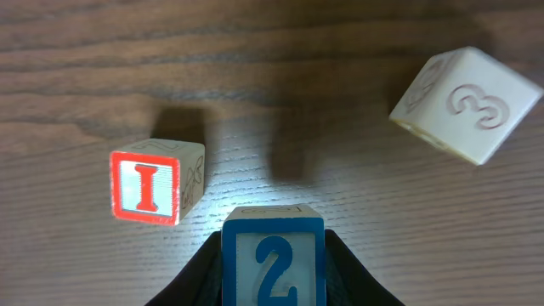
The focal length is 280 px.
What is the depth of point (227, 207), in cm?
14.3
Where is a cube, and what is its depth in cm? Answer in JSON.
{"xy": [155, 165], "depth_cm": 10.9}
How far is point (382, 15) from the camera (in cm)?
11.7
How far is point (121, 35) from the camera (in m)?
0.131
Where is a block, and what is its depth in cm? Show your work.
Location: (467, 101)
Edges: (418, 74), (510, 131)
Apparent span = √((510 - 418)² + (131 - 74)²) = 108 px
Actual span ≈ 3.8 cm
Distance = focal length × actual span / apparent span = 280 × 3.8 / 108 = 9.9 cm
